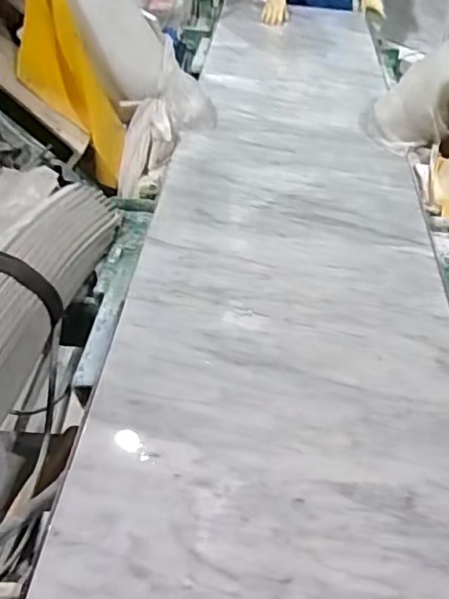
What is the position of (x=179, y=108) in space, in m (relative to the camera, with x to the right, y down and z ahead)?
(-0.093, -0.440, 1.476)

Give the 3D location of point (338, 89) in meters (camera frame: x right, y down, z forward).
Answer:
(0.382, -0.625, 1.802)

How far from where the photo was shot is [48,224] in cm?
114.3

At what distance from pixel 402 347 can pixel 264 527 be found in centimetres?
42.0

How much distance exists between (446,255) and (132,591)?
39.19 inches

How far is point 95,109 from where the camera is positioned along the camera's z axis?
1422 millimetres

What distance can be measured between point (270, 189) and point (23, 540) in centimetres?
89.3

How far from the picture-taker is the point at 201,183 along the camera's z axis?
1.245m

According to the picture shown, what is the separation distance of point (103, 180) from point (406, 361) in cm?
95.7

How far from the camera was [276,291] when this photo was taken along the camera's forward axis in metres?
0.986

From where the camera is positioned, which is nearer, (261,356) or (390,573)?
(390,573)

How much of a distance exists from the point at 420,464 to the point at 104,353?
0.543 m

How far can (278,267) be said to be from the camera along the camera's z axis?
104.1 cm

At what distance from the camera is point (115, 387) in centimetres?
78.7

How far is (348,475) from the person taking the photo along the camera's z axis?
656 mm

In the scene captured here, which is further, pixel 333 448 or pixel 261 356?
pixel 261 356

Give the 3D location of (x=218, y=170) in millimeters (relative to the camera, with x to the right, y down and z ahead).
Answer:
(0, -265, 1289)

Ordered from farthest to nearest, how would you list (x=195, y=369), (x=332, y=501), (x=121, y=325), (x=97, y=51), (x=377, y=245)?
1. (x=97, y=51)
2. (x=377, y=245)
3. (x=121, y=325)
4. (x=195, y=369)
5. (x=332, y=501)

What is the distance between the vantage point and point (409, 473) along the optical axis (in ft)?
2.106

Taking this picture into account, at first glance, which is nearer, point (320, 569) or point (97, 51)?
point (320, 569)

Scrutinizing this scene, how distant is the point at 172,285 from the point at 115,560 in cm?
52.6

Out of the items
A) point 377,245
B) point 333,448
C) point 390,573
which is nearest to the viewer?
point 390,573

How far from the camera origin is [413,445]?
0.678 meters
